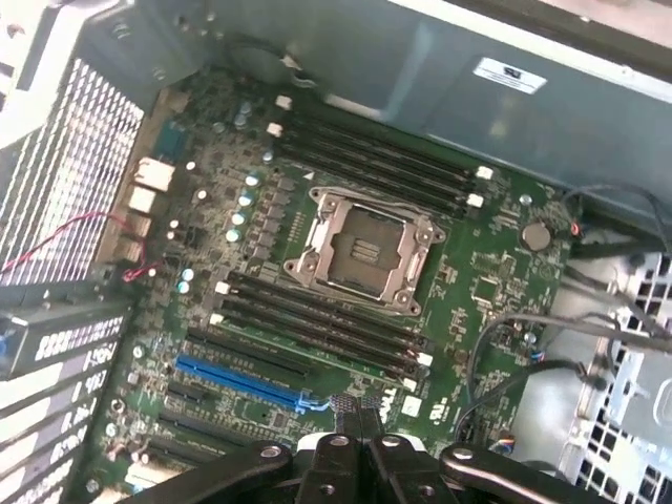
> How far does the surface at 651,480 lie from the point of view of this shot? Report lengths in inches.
around 10.0 in
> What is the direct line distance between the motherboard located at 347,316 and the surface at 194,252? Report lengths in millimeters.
around 118 mm
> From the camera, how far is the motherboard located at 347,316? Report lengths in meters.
around 0.293 m
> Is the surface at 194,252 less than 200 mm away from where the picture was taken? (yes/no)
no
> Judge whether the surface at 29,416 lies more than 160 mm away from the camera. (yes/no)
yes
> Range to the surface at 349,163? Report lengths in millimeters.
around 299 mm
